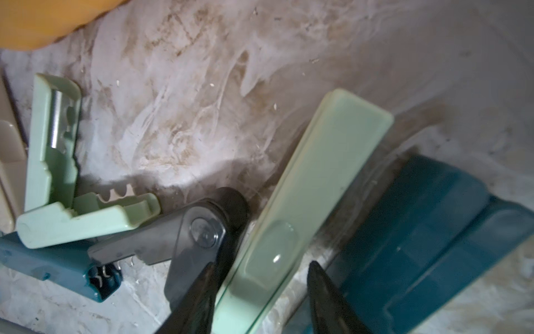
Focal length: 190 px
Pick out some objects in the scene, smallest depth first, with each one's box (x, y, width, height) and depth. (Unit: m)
dark teal plastic clip: [283, 156, 251, 178]; 0.067 m
dark gray plastic clip: [88, 187, 162, 122]; 0.096 m
dark teal plastic clip: [0, 232, 122, 71]; 0.154 m

